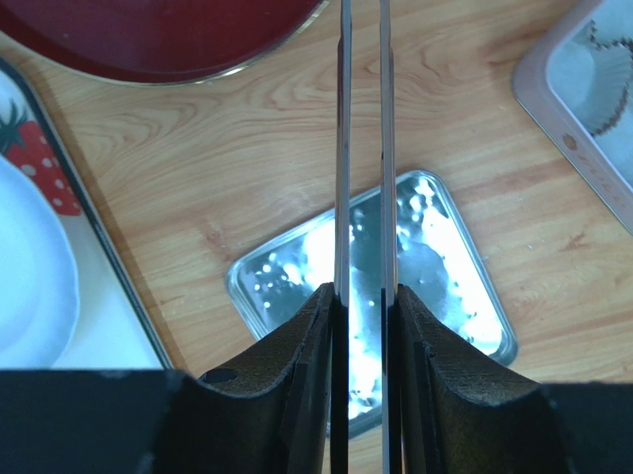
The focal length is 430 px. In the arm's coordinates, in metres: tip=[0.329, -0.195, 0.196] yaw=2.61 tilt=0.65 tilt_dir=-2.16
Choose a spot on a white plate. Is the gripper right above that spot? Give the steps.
White plate: pixel (8, 270)
Going straight down, the gripper lands at: (357, 212)
Offset right in the image ≈ -0.262 m
Offset up in the image ≈ -0.042 m
Image right, in the arm's axes = (cos(yaw), sin(yaw)) = (cos(2.61), sin(2.61)) = (-0.862, 0.507)
Image up, in the arm's axes = (-sin(yaw), cos(yaw)) = (-0.507, -0.862)
Move = offset right * image right + offset up * image up = -0.262 * (-0.862, 0.507) + (-0.042) * (-0.507, -0.862) = (0.247, -0.097) m
New position = tip + move = (0.329, -0.195) + (0.247, -0.097) = (0.576, -0.292) m
Distance to move = sqrt(0.247^2 + (-0.097)^2) = 0.265 m
Lined up (within 0.02 m)? 0.265 >= 0.02, so no
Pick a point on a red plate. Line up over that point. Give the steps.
Red plate: pixel (143, 41)
Going straight down, the gripper lands at: (357, 212)
Offset right in the image ≈ -0.147 m
Offset up in the image ≈ 0.119 m
Image right, in the arm's axes = (cos(yaw), sin(yaw)) = (cos(2.61), sin(2.61)) = (-0.862, 0.507)
Image up, in the arm's axes = (-sin(yaw), cos(yaw)) = (-0.507, -0.862)
Move = offset right * image right + offset up * image up = -0.147 * (-0.862, 0.507) + 0.119 * (-0.507, -0.862) = (0.066, -0.177) m
New position = tip + move = (0.329, -0.195) + (0.066, -0.177) = (0.395, -0.372) m
Distance to move = sqrt(0.066^2 + (-0.177)^2) = 0.189 m
Lined up to begin with (within 0.02 m)? 0.189 >= 0.02, so no
